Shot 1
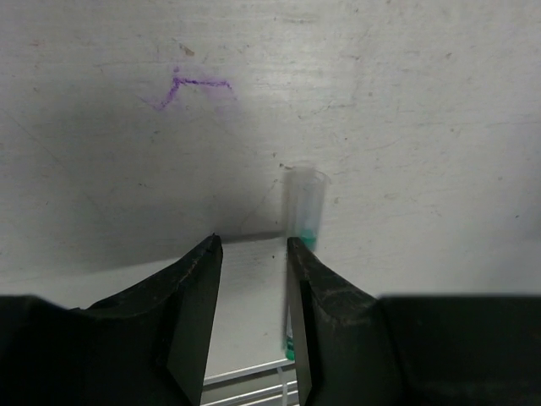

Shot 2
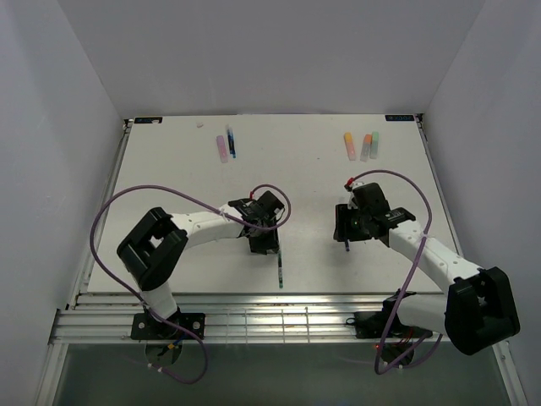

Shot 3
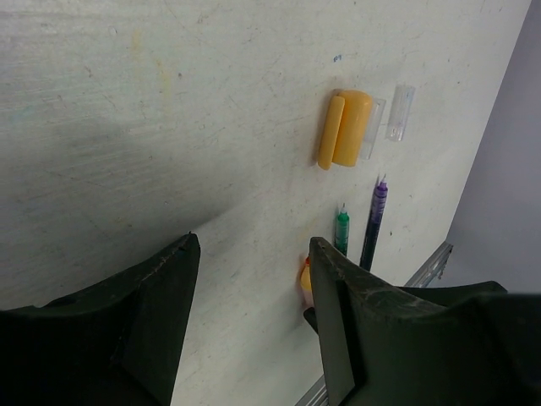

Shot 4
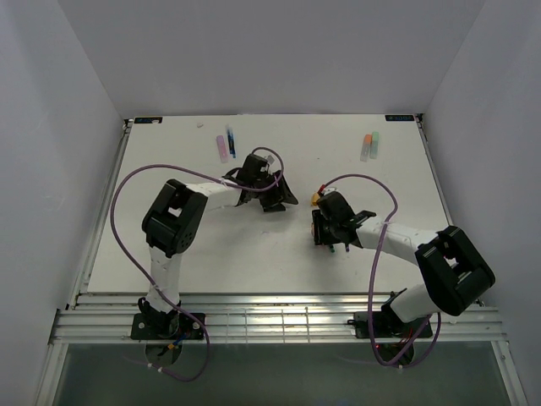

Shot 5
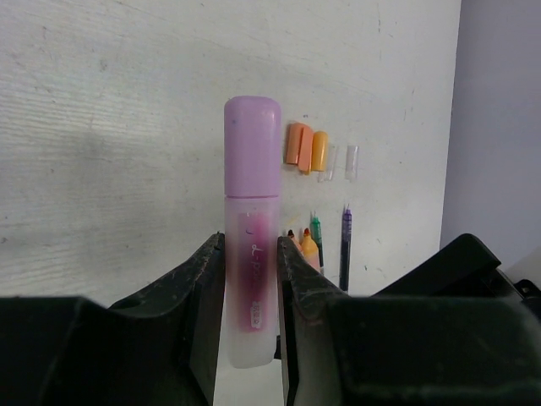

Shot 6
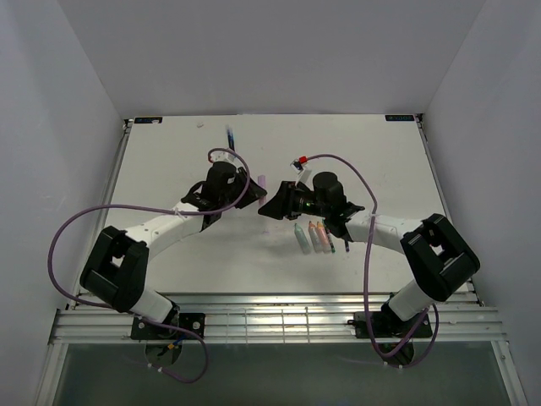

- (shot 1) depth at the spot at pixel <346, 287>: 3.5 in
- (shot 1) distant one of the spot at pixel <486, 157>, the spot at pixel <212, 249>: The spot at pixel <486, 157>
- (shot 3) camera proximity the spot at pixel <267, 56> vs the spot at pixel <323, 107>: The spot at pixel <267, 56>
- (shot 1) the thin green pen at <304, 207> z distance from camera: 6.0 in
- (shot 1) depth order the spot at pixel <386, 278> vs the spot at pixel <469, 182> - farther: The spot at pixel <386, 278>
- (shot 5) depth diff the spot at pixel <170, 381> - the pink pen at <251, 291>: -3.0 in
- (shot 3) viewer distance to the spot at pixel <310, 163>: 7.7 in
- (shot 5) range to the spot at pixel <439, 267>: 6.8 in
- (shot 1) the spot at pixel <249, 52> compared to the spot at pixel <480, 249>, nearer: The spot at pixel <249, 52>
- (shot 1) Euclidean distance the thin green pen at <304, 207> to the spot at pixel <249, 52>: 2.8 in
